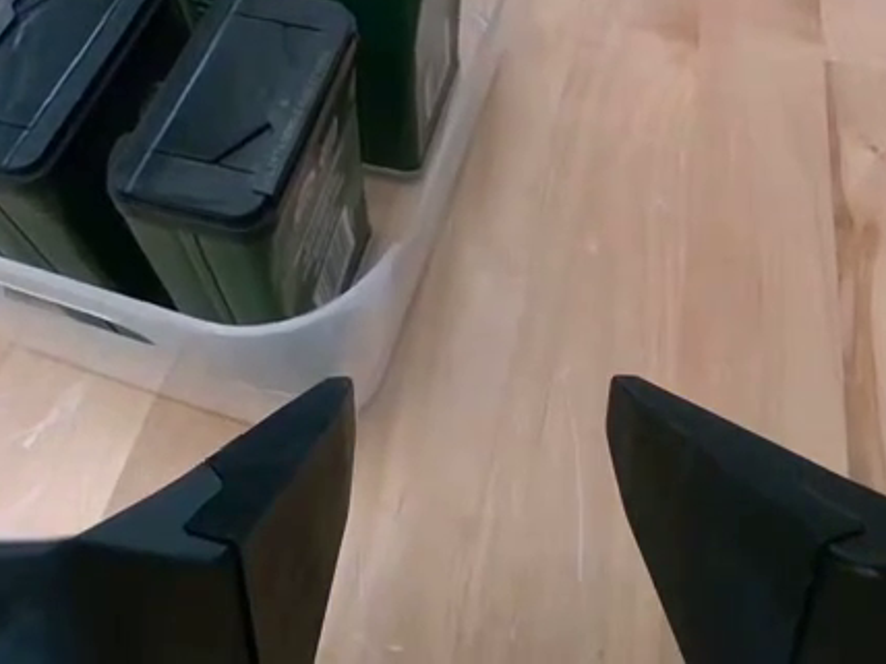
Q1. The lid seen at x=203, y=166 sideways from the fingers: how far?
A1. 46 millimetres left

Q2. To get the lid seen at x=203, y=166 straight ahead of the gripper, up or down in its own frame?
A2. Up

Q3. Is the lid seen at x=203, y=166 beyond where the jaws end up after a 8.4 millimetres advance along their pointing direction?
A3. Yes

